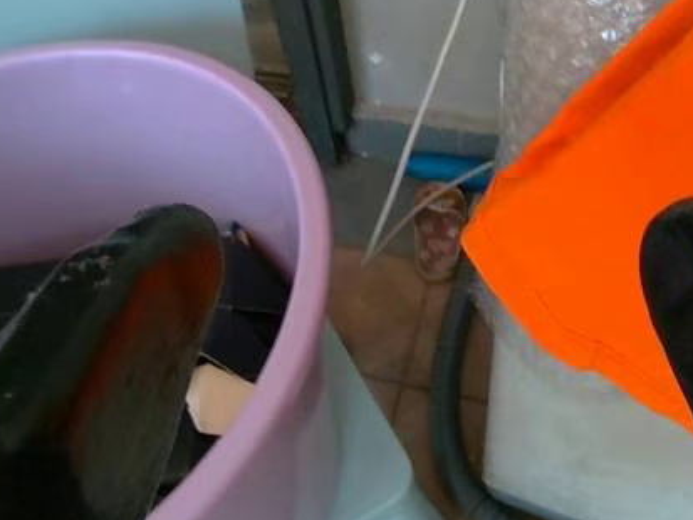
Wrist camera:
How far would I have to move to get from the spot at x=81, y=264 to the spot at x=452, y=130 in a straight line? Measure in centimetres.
Just about 91 centimetres.
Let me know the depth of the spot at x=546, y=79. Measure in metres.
About 0.23 metres from the camera.
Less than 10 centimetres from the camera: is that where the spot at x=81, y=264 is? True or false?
true
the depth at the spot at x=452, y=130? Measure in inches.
Estimated at 37 inches.
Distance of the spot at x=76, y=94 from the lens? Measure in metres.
I'd say 0.42 metres.
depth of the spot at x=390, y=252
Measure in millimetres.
Looks like 957 millimetres.
